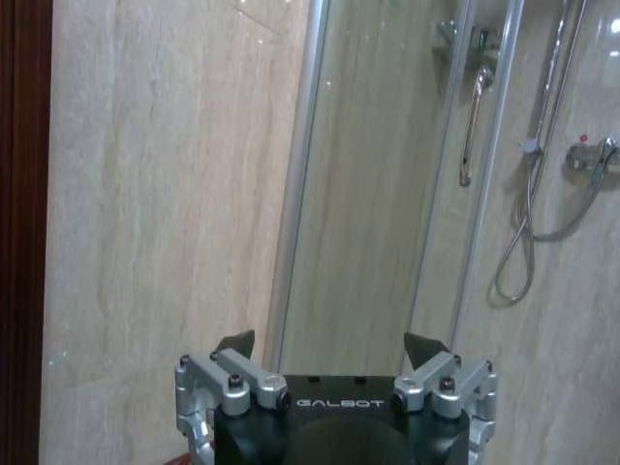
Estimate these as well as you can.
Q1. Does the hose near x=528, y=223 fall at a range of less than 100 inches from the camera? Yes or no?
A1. Yes.

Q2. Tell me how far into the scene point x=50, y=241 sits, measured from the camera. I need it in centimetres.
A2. 50.1

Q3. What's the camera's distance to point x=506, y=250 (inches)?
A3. 46.4

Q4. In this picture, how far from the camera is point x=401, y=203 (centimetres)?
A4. 62.8

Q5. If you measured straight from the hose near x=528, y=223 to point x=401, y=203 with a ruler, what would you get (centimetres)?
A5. 78.9

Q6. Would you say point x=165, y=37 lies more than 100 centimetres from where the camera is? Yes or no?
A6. No.

